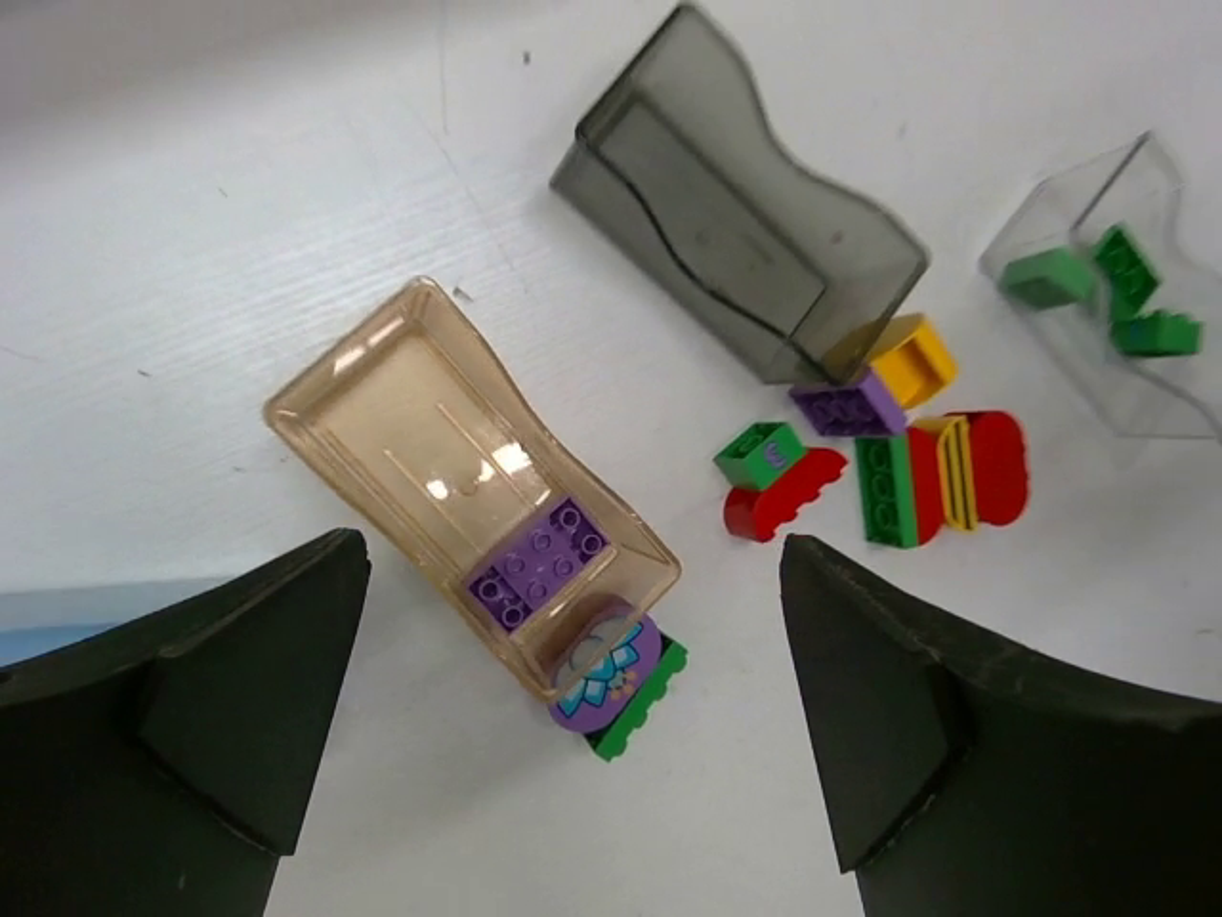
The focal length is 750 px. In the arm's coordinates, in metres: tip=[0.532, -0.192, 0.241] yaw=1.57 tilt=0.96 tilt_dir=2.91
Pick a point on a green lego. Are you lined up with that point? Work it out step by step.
Green lego: pixel (766, 449)
Going straight down, the gripper lands at: (448, 515)
Gap right in the image ≈ 0.148 m
Gap up in the image ≈ 0.032 m
Image right, in the arm's axes = (cos(yaw), sin(yaw)) = (cos(1.57), sin(1.57)) = (0.001, 1.000)
Image up, in the arm's axes = (-sin(yaw), cos(yaw)) = (-1.000, 0.001)
Move = gap right * image right + gap up * image up = 0.148 * (0.001, 1.000) + 0.032 * (-1.000, 0.001) = (-0.032, 0.148) m
New position = tip + move = (0.532, -0.192) + (-0.032, 0.148) = (0.500, -0.044) m
Length of the move = sqrt((-0.032)^2 + 0.148^2) = 0.151 m
Lined up (within 0.02 m)? 0.151 >= 0.02, so no
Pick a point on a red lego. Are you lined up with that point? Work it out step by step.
Red lego: pixel (753, 514)
Going straight down, the gripper lands at: (448, 515)
Gap right in the image ≈ 0.143 m
Gap up in the image ≈ 0.001 m
Image right, in the arm's axes = (cos(yaw), sin(yaw)) = (cos(1.57), sin(1.57)) = (0.001, 1.000)
Image up, in the arm's axes = (-sin(yaw), cos(yaw)) = (-1.000, 0.001)
Move = gap right * image right + gap up * image up = 0.143 * (0.001, 1.000) + 0.001 * (-1.000, 0.001) = (-0.001, 0.143) m
New position = tip + move = (0.532, -0.192) + (-0.001, 0.143) = (0.531, -0.049) m
Length of the move = sqrt((-0.001)^2 + 0.143^2) = 0.143 m
Lined up (within 0.02 m)? 0.143 >= 0.02, so no
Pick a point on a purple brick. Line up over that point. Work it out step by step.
Purple brick: pixel (860, 409)
Going straight down, the gripper lands at: (448, 515)
Gap right in the image ≈ 0.191 m
Gap up in the image ≈ 0.052 m
Image right, in the arm's axes = (cos(yaw), sin(yaw)) = (cos(1.57), sin(1.57)) = (0.001, 1.000)
Image up, in the arm's axes = (-sin(yaw), cos(yaw)) = (-1.000, 0.001)
Move = gap right * image right + gap up * image up = 0.191 * (0.001, 1.000) + 0.052 * (-1.000, 0.001) = (-0.052, 0.191) m
New position = tip + move = (0.532, -0.192) + (-0.052, 0.191) = (0.480, -0.001) m
Length of the move = sqrt((-0.052)^2 + 0.191^2) = 0.198 m
Lined up before moving (within 0.02 m)? 0.198 >= 0.02, so no
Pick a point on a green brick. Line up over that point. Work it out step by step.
Green brick: pixel (1051, 277)
Going straight down, the gripper lands at: (448, 515)
Gap right in the image ≈ 0.321 m
Gap up in the image ≈ 0.130 m
Image right, in the arm's axes = (cos(yaw), sin(yaw)) = (cos(1.57), sin(1.57)) = (0.001, 1.000)
Image up, in the arm's axes = (-sin(yaw), cos(yaw)) = (-1.000, 0.001)
Move = gap right * image right + gap up * image up = 0.321 * (0.001, 1.000) + 0.130 * (-1.000, 0.001) = (-0.130, 0.321) m
New position = tip + move = (0.532, -0.192) + (-0.130, 0.321) = (0.402, 0.129) m
Length of the move = sqrt((-0.130)^2 + 0.321^2) = 0.346 m
Lined up before moving (within 0.02 m)? 0.346 >= 0.02, so no
